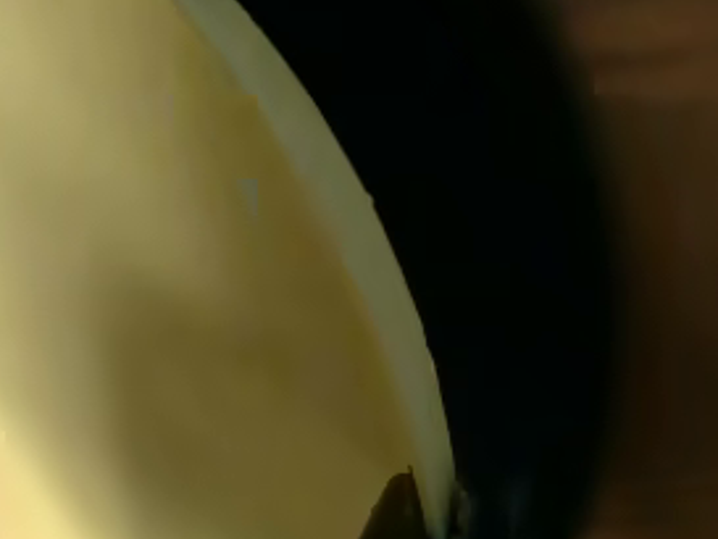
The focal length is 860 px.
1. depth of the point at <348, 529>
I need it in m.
It's roughly 0.110 m from the lens.
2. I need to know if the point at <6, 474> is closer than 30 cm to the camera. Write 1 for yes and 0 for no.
1
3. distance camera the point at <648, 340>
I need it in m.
That's 0.302 m.
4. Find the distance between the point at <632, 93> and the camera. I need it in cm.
It's roughly 31.1 cm from the lens.
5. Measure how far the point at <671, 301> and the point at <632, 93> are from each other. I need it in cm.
The distance is about 7.9 cm.
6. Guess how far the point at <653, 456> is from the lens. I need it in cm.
Depth: 29.8 cm.
